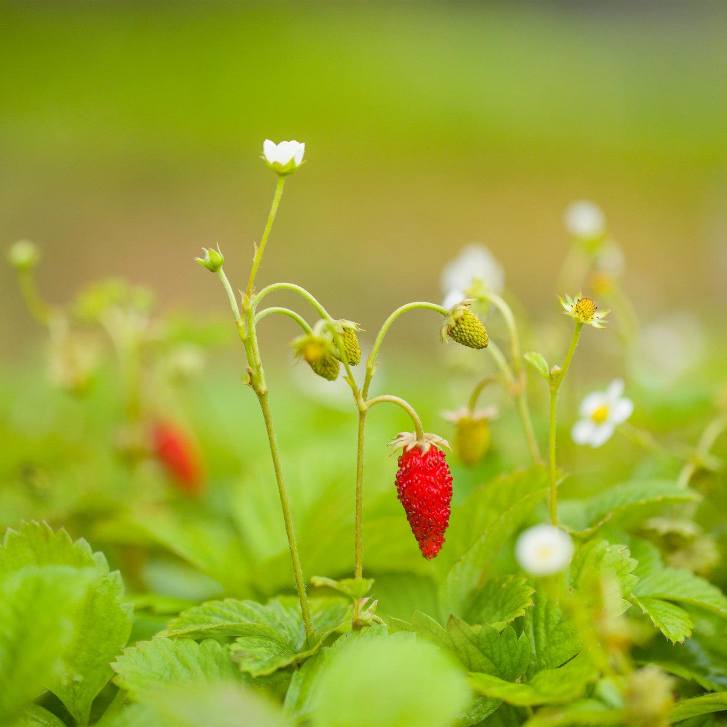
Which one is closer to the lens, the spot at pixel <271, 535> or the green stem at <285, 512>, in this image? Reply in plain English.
The green stem at <285, 512> is closer.
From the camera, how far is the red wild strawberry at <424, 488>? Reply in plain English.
It's about 15.8 cm away.
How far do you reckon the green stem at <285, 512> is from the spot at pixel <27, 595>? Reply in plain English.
3.6 cm or so.
